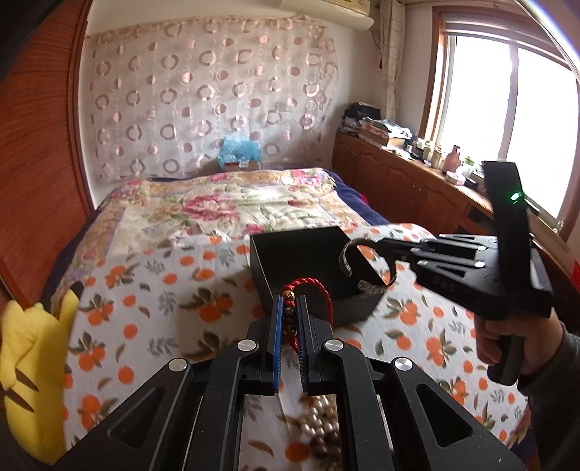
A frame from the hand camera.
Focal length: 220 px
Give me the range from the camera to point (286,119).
Approx. 1818mm

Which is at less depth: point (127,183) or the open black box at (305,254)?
The open black box at (305,254)

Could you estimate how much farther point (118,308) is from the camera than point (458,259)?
Approx. 78mm

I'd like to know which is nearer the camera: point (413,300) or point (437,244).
Point (437,244)

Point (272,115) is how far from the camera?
Approx. 1771mm

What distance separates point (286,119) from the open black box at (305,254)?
Approx. 1914mm

